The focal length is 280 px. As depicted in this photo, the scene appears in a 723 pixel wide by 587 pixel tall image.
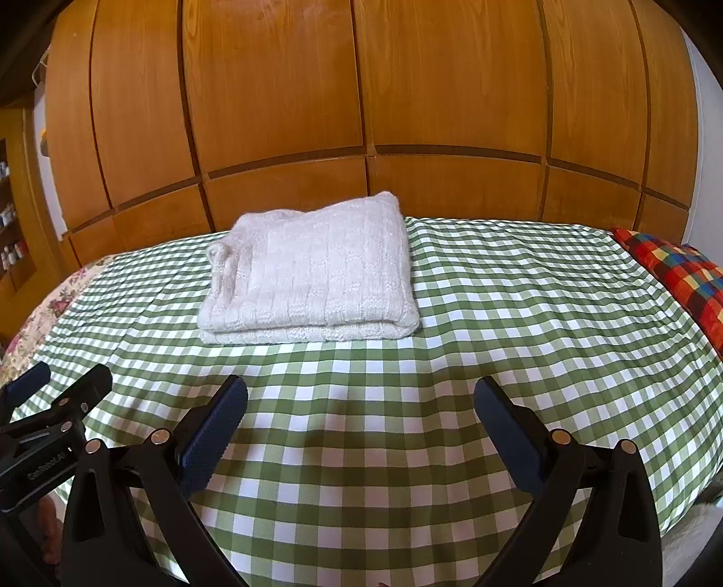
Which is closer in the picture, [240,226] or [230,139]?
[240,226]

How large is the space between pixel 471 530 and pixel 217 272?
0.34m

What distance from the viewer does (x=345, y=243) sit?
0.29 m

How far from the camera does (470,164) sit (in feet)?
1.60

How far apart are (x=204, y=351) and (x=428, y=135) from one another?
524 mm

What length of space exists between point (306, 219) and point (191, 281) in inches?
9.24

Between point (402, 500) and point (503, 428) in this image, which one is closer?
point (503, 428)

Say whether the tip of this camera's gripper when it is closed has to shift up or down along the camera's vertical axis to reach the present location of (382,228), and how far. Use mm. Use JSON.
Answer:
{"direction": "up", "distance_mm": 120}

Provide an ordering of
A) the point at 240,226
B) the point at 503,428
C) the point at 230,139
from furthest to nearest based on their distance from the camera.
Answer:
the point at 230,139
the point at 240,226
the point at 503,428

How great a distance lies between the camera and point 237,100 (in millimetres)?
424

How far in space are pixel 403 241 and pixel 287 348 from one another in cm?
17.5

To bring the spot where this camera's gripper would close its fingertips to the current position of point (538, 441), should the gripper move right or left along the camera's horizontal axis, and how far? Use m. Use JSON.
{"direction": "right", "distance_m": 0.051}

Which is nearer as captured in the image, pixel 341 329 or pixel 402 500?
pixel 402 500

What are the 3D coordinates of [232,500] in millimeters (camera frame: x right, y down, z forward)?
(-92, 141, 146)

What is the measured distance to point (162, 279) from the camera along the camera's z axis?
0.43m

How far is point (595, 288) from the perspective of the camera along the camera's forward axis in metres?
0.31

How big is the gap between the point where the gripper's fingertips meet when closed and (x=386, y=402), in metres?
0.10

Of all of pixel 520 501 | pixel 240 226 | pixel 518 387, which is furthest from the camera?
pixel 240 226

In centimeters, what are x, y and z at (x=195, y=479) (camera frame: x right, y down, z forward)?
(-4.9, 5.2, 5.9)

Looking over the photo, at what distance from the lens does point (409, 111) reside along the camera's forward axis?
1.431 feet

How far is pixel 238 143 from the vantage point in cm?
48.5

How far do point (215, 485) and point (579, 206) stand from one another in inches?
32.22

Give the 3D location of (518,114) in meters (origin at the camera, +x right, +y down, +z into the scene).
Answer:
(0.320, -0.384, 0.406)

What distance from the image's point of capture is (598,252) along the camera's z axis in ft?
1.30

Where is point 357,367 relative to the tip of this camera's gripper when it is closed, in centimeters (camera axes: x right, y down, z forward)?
(-0.5, 2.1, 11.7)

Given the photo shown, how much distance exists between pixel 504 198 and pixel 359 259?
0.44 m

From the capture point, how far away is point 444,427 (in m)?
0.19
